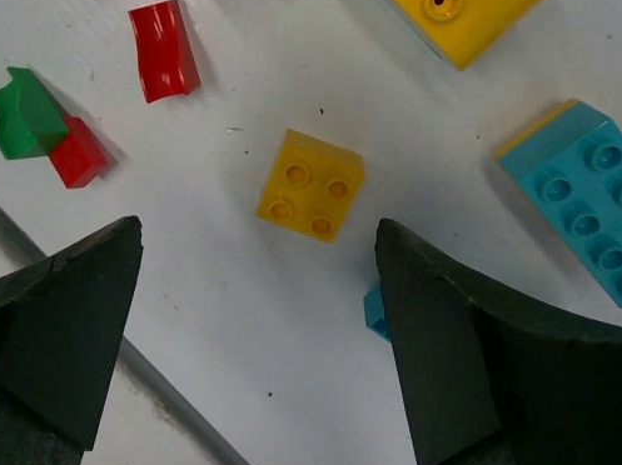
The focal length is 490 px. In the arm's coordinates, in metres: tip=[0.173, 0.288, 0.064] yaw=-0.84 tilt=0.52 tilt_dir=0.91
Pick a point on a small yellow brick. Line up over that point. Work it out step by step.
Small yellow brick: at (318, 176)
Going straight down, the gripper lands at: (268, 189)
Gap right in the image ≈ 0.018 m
Gap up in the image ≈ 0.005 m
Image right, in the arm's axes = (cos(yaw), sin(yaw)) = (cos(-0.84), sin(-0.84)) = (0.667, -0.745)
Image up, in the arm's axes = (-sin(yaw), cos(yaw)) = (0.745, 0.667)
Move = gap right × image right + gap up × image up = 0.018 × (0.667, -0.745) + 0.005 × (0.745, 0.667) = (0.016, -0.010) m
New position = tip + move = (0.173, 0.288) + (0.016, -0.010) = (0.189, 0.278) m
Distance to move = √(0.016² + (-0.010)²) = 0.019 m
Already lined up (within 0.02 m)? 0.019 < 0.02, so yes
